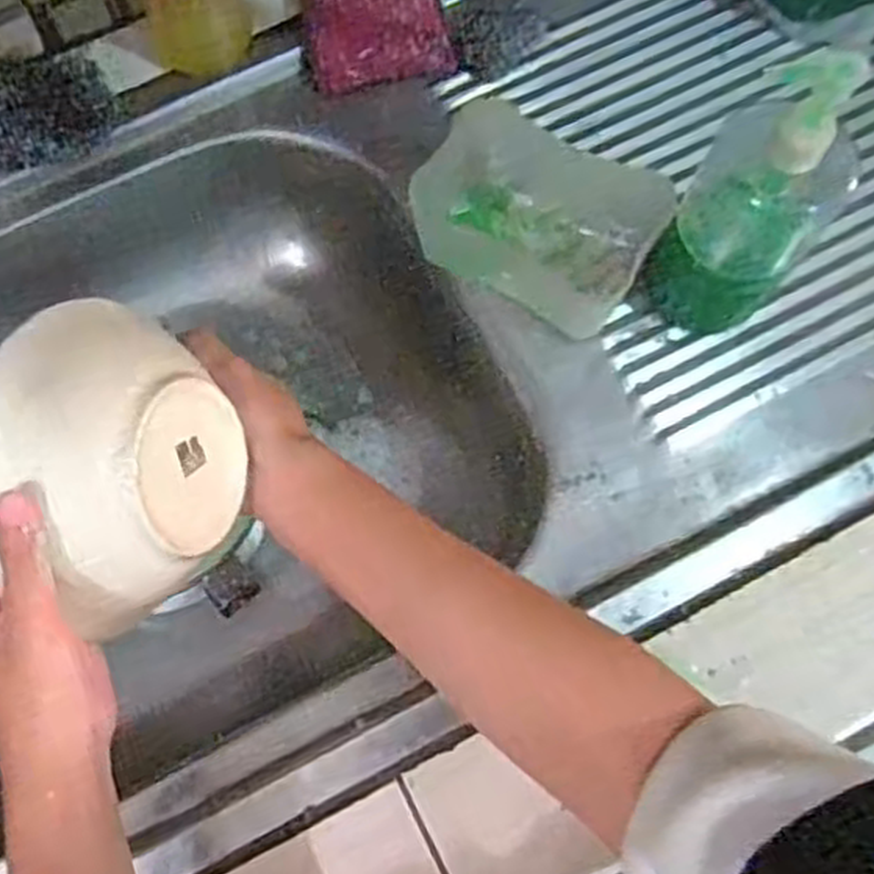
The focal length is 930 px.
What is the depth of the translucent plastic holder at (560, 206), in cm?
55.7
